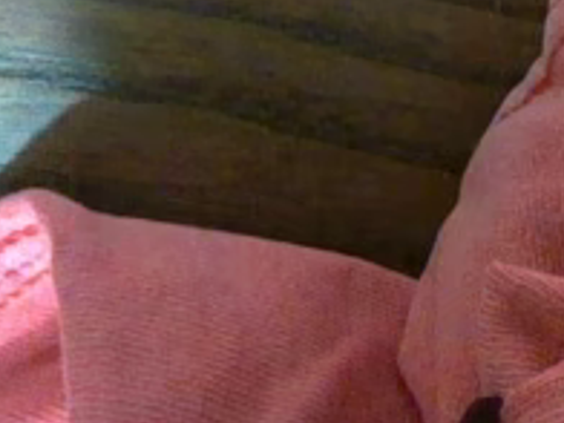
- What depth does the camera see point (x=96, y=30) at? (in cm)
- ~12.8 cm.
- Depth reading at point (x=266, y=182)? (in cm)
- ~13.5 cm.
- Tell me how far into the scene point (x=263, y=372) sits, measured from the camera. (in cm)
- ~12.4 cm.
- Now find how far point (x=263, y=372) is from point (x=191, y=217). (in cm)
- ~2.5 cm.
